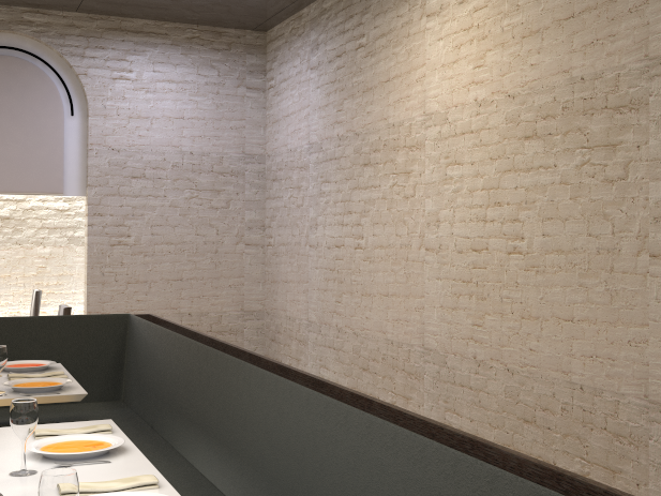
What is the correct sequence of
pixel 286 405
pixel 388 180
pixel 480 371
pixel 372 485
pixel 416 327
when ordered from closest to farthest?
pixel 372 485
pixel 286 405
pixel 480 371
pixel 416 327
pixel 388 180

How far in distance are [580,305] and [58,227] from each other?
25.4 feet

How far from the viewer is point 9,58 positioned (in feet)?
32.7

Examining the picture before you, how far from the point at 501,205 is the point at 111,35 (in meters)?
5.71

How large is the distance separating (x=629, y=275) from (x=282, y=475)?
249 centimetres

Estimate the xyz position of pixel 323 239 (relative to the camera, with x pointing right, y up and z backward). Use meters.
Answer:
(-0.07, 0.08, -9.20)

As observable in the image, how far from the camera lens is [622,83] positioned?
16.5 ft

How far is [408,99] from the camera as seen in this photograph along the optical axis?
7464 mm

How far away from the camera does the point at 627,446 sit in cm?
501

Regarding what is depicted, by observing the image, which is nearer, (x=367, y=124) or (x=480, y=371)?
(x=480, y=371)

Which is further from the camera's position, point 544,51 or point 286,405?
point 544,51

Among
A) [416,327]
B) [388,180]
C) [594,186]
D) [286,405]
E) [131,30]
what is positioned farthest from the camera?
[131,30]

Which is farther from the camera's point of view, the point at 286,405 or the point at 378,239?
the point at 378,239

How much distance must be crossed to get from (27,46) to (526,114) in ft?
20.3

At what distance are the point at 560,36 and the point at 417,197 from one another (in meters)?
2.09

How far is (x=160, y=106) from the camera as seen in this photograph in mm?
10460

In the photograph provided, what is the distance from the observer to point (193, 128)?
1060cm

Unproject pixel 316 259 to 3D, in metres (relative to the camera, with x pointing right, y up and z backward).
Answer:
(-0.13, -0.11, -9.37)

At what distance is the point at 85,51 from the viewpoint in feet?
33.3

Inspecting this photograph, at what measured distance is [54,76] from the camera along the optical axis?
1018 cm

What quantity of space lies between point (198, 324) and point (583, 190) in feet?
20.2

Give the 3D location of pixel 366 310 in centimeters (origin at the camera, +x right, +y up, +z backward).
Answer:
(32, -54, -823)

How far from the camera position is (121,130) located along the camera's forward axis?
10.3 metres
